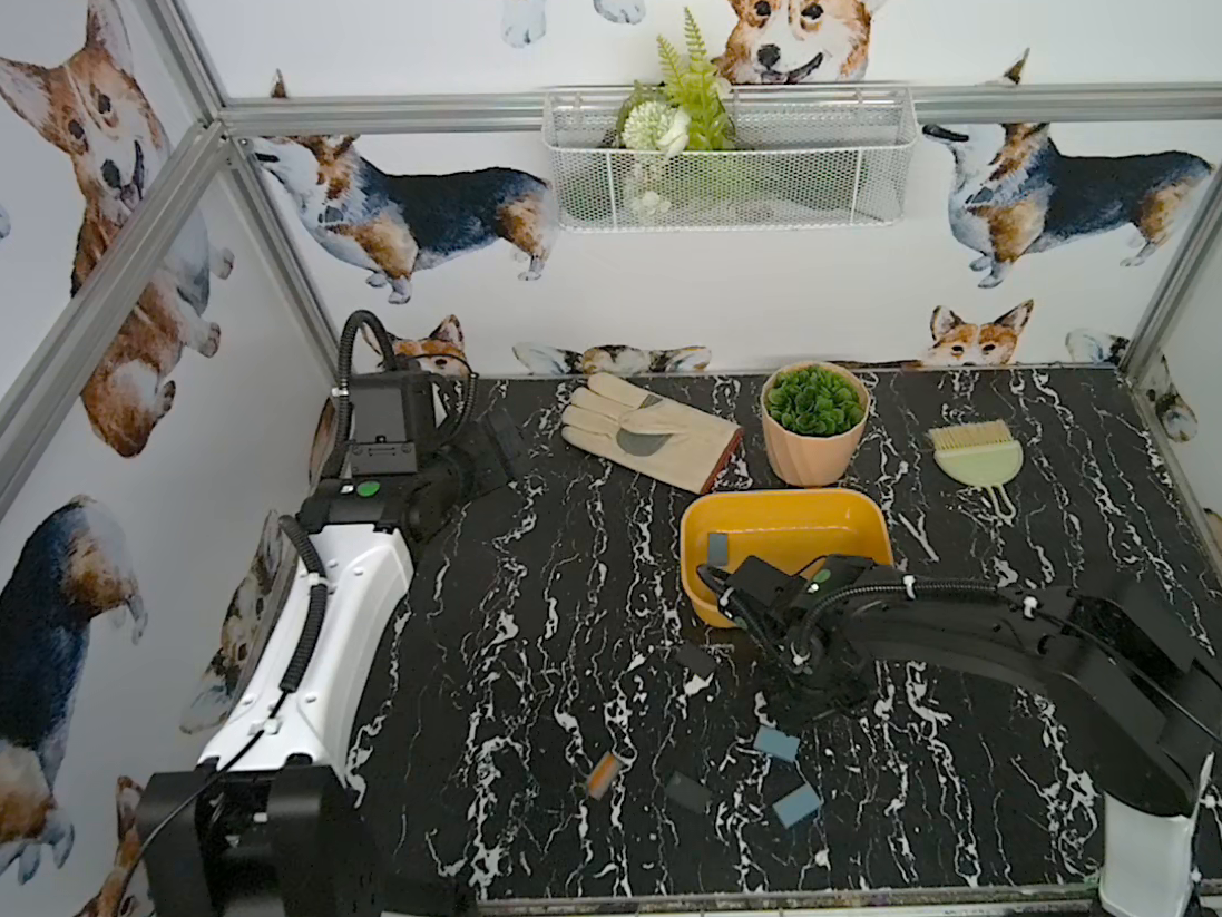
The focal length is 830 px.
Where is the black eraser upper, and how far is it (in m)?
(691, 654), 0.960 m
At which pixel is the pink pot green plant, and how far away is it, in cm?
(814, 415), 104.3 cm
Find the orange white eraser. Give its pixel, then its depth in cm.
(604, 773), 86.5 cm
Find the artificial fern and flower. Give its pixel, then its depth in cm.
(677, 122), 82.9 cm
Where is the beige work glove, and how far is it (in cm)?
(612, 418), 117.4 cm
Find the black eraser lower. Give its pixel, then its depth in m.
(682, 789), 0.856 m
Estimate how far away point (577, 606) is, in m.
0.99
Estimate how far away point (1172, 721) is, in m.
0.51
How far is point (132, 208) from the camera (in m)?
0.81
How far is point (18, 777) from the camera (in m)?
0.66
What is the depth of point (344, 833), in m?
0.44
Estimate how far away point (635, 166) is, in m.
0.89
